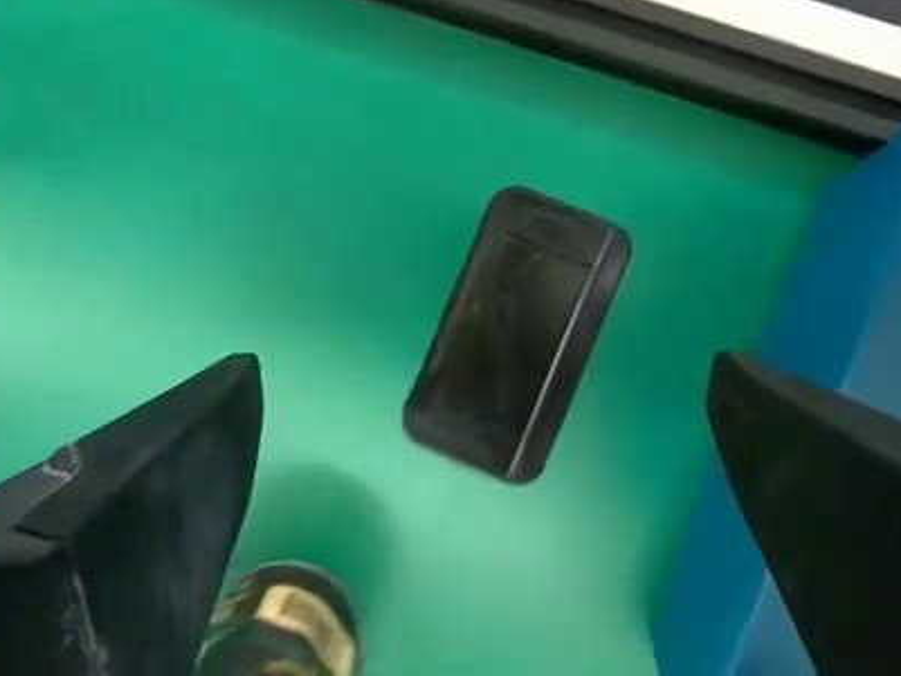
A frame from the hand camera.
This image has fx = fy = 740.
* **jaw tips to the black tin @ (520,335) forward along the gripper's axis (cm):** 3.9
